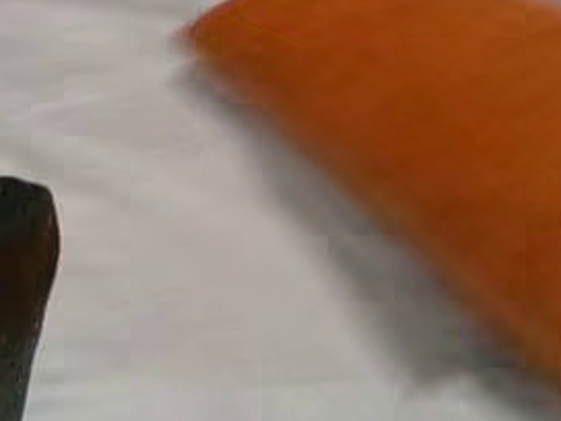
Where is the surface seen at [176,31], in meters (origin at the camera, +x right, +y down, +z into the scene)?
(-0.092, -0.159, 0.729)

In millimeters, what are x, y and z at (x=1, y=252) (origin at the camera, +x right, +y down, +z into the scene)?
(-28, 4, 83)

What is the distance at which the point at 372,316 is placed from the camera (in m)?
0.46

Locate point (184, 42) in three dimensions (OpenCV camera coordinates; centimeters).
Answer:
(-7.5, -13.3, 64.9)

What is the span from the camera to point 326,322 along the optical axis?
18.21 inches

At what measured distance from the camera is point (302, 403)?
0.43 m

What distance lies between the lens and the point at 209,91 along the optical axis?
0.65 m

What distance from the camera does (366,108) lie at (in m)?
0.46

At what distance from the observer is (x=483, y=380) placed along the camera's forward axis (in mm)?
359

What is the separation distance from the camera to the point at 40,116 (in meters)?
0.65

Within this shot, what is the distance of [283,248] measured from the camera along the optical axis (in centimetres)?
51.0

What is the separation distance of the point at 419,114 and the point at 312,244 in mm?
118

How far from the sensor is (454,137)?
403 millimetres
